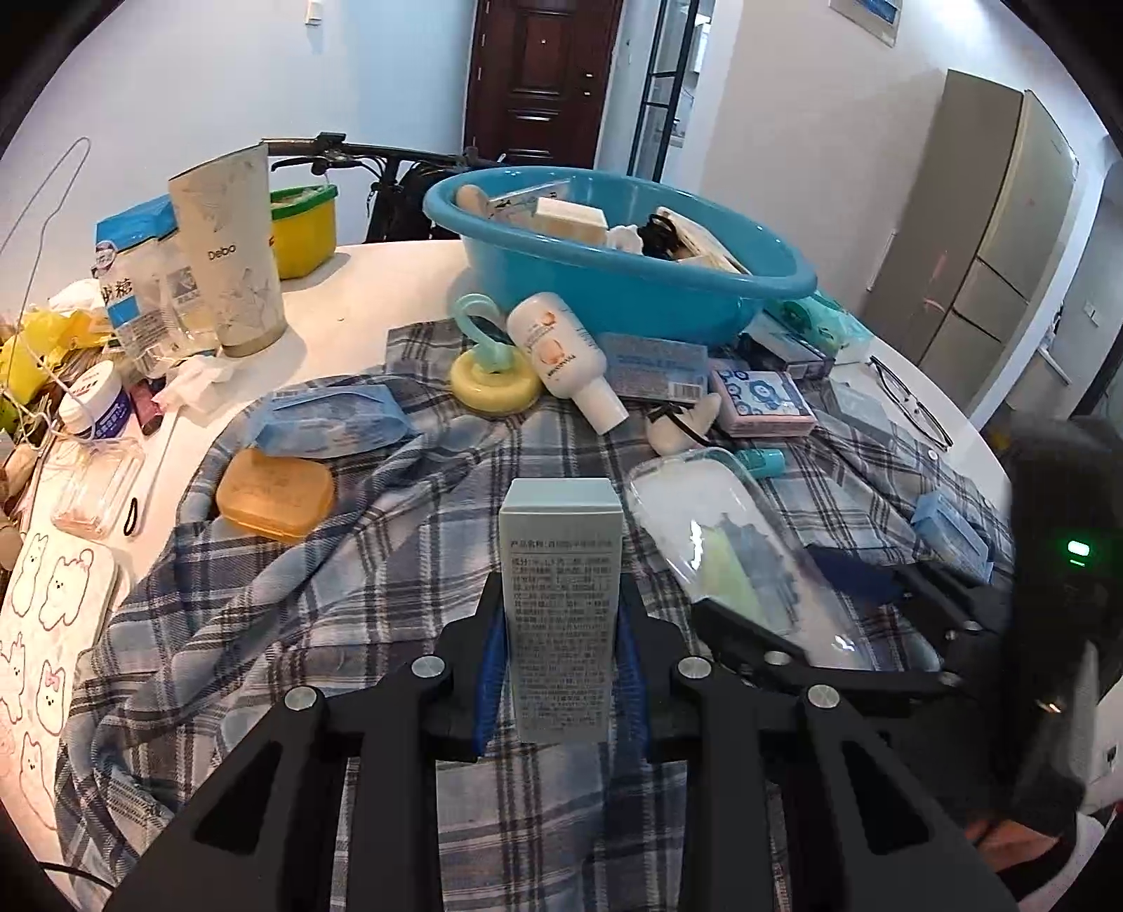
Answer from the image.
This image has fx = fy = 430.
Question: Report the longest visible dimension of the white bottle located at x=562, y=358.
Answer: 88 mm

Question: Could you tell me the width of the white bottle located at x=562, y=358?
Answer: 36 mm

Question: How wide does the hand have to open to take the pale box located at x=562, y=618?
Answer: 28 mm

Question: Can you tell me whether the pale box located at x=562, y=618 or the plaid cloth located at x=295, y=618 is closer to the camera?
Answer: the pale box

